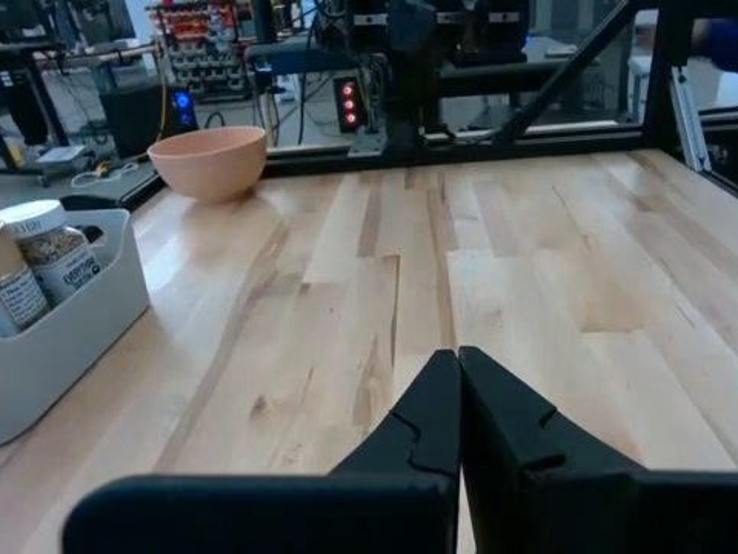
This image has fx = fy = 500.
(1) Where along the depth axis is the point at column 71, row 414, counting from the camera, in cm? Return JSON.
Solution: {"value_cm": 33.4}
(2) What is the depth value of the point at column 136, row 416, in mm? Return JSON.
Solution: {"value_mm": 325}
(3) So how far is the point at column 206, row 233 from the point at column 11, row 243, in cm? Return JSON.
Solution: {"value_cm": 26.6}
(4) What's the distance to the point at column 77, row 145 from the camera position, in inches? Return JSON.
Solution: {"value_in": 181.4}
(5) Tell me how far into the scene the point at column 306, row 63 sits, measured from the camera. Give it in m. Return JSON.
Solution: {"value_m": 1.154}
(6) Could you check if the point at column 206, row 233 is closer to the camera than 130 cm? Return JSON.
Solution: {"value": true}
